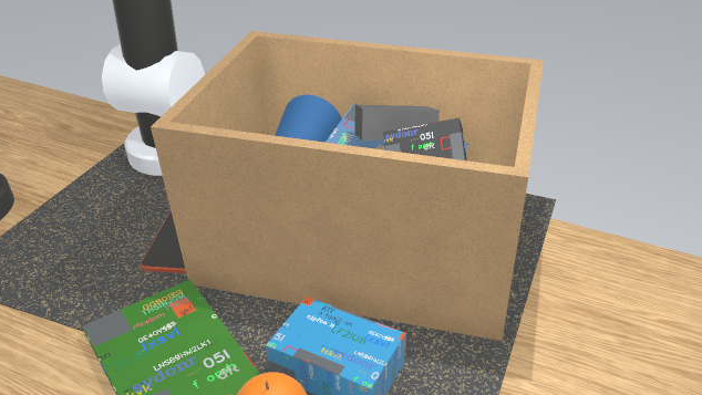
From the camera, how far is the book seen at <169, 362>? Answer in a sentence. The camera's distance to the book seen at <169, 362> comes out to 69.8 centimetres.
Please report the distance between the lens and the box seen at <338, 355>. Use a full sentence. The camera sees the box seen at <338, 355> at a depth of 65.2 centimetres.
Say which is nearer to the lens: the block seen at <390, 118> or the spot at <664, 227>. Use a full sentence. Looking at the block seen at <390, 118> and the spot at <664, 227>, what sits nearer the lens is the block seen at <390, 118>.
